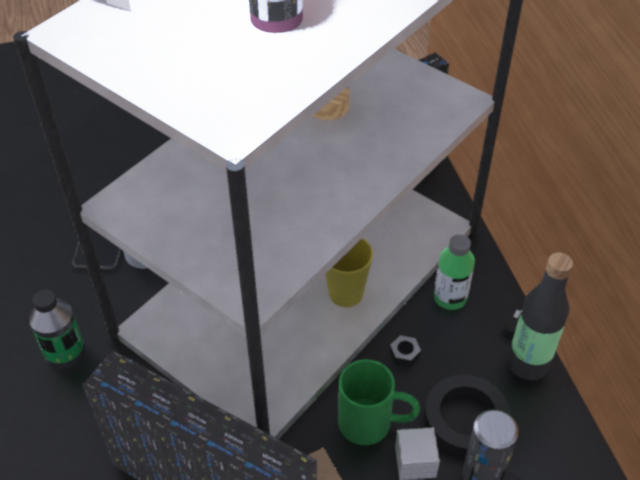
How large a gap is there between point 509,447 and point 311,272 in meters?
0.318

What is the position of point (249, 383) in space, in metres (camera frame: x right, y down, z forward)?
(-0.099, 0.202, 1.258)

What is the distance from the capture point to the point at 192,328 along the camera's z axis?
1320 mm

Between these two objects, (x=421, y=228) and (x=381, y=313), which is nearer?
(x=381, y=313)

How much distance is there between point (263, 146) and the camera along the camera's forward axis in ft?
2.683

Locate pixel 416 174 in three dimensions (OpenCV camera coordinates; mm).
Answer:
(125, -85, 1155)

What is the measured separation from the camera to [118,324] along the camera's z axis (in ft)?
4.417

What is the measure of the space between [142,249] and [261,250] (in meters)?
0.143

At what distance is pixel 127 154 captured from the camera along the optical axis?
1585 mm

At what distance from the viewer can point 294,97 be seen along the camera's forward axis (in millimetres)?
853

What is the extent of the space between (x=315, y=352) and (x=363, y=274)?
133 millimetres

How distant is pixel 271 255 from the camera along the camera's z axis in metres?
1.068

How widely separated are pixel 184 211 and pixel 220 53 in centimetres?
27.4

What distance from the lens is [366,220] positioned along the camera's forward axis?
43.46 inches

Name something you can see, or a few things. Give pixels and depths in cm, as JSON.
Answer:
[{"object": "can", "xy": [490, 446], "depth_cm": 106.9}, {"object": "mug", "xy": [369, 390], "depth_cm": 123.8}]

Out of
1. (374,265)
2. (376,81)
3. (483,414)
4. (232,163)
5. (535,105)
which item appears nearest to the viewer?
(232,163)

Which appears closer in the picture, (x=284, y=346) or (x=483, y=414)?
(x=483, y=414)

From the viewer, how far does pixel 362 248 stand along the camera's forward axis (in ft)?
4.313
